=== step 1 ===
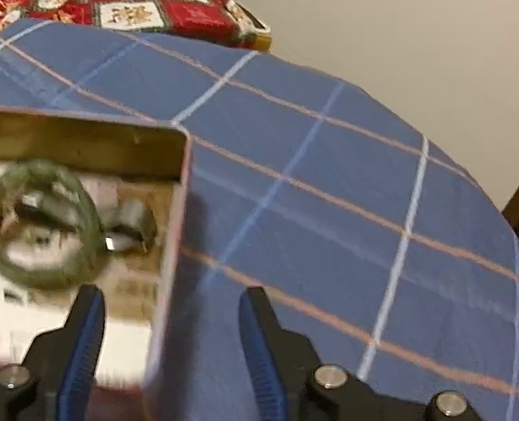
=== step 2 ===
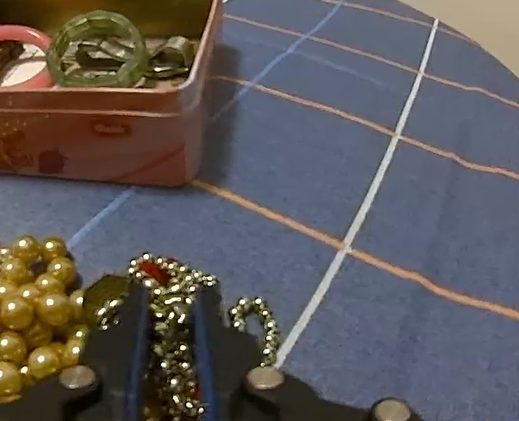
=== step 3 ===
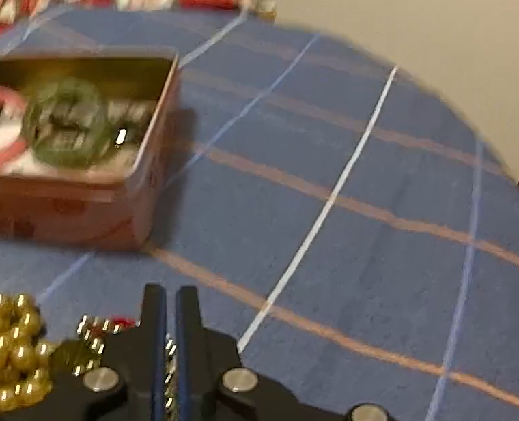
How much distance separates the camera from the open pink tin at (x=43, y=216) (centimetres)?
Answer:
19.4 centimetres
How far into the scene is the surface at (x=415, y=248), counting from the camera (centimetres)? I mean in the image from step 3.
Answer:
23.1 centimetres
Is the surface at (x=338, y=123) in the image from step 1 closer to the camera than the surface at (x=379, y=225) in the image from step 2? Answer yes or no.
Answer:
no
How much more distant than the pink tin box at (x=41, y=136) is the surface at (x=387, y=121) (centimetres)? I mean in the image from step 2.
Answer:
7.2 centimetres
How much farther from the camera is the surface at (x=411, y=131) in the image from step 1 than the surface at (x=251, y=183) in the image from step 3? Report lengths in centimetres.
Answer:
9.7 centimetres
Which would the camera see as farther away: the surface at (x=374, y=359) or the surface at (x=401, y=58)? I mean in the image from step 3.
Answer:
the surface at (x=401, y=58)
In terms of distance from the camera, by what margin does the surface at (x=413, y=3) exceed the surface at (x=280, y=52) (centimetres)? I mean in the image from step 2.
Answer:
95.7 centimetres
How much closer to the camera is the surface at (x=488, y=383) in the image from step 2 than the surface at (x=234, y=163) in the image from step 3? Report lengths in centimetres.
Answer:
14.7 centimetres
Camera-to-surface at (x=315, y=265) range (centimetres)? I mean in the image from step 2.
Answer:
16.4 centimetres
